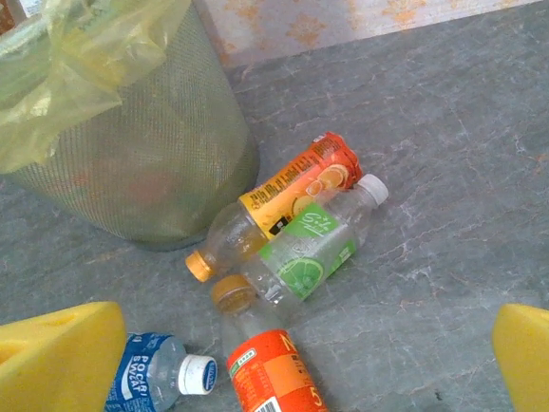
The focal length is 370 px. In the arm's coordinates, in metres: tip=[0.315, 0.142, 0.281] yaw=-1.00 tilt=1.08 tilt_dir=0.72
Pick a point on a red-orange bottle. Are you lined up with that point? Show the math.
Red-orange bottle: pixel (276, 374)
Spot straight below the gripper: (394, 399)
Error right in the picture ≈ -0.081 m
Error up in the picture ≈ 0.014 m
Picture right, in the arm's axes = (cos(yaw), sin(yaw)) = (cos(-1.00), sin(-1.00)) = (0.540, -0.841)
Picture up, in the arm's axes = (-sin(yaw), cos(yaw)) = (0.841, 0.540)
Move = error right * picture right + error up * picture up = -0.081 * (0.540, -0.841) + 0.014 * (0.841, 0.540) = (-0.032, 0.076) m
New position = tip + move = (0.315, 0.142) + (-0.032, 0.076) = (0.283, 0.218) m
Length of the move = sqrt((-0.032)^2 + 0.076^2) = 0.082 m
Lined up (within 0.02 m)? 0.082 >= 0.02, so no
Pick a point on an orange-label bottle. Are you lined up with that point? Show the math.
Orange-label bottle: pixel (286, 189)
Spot straight below the gripper: (394, 399)
Error right in the picture ≈ -0.079 m
Error up in the picture ≈ 0.181 m
Picture right, in the arm's axes = (cos(yaw), sin(yaw)) = (cos(-1.00), sin(-1.00)) = (0.540, -0.841)
Picture up, in the arm's axes = (-sin(yaw), cos(yaw)) = (0.841, 0.540)
Move = error right * picture right + error up * picture up = -0.079 * (0.540, -0.841) + 0.181 * (0.841, 0.540) = (0.110, 0.164) m
New position = tip + move = (0.315, 0.142) + (0.110, 0.164) = (0.425, 0.306) m
Length of the move = sqrt(0.110^2 + 0.164^2) = 0.197 m
Lined up (within 0.02 m)? 0.197 >= 0.02, so no
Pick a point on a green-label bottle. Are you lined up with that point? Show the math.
Green-label bottle: pixel (309, 246)
Spot straight below the gripper: (394, 399)
Error right in the picture ≈ -0.055 m
Error up in the picture ≈ 0.117 m
Picture right, in the arm's axes = (cos(yaw), sin(yaw)) = (cos(-1.00), sin(-1.00)) = (0.540, -0.841)
Picture up, in the arm's axes = (-sin(yaw), cos(yaw)) = (0.841, 0.540)
Move = error right * picture right + error up * picture up = -0.055 * (0.540, -0.841) + 0.117 * (0.841, 0.540) = (0.069, 0.109) m
New position = tip + move = (0.315, 0.142) + (0.069, 0.109) = (0.384, 0.251) m
Length of the move = sqrt(0.069^2 + 0.109^2) = 0.129 m
Lined up (within 0.02 m)? 0.129 >= 0.02, so no
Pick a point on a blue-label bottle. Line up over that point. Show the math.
Blue-label bottle: pixel (153, 378)
Spot straight below the gripper: (394, 399)
Error right in the picture ≈ -0.191 m
Error up in the picture ≈ 0.015 m
Picture right, in the arm's axes = (cos(yaw), sin(yaw)) = (cos(-1.00), sin(-1.00)) = (0.540, -0.841)
Picture up, in the arm's axes = (-sin(yaw), cos(yaw)) = (0.841, 0.540)
Move = error right * picture right + error up * picture up = -0.191 * (0.540, -0.841) + 0.015 * (0.841, 0.540) = (-0.091, 0.169) m
New position = tip + move = (0.315, 0.142) + (-0.091, 0.169) = (0.224, 0.311) m
Length of the move = sqrt((-0.091)^2 + 0.169^2) = 0.192 m
Lined up before moving (within 0.02 m)? 0.192 >= 0.02, so no
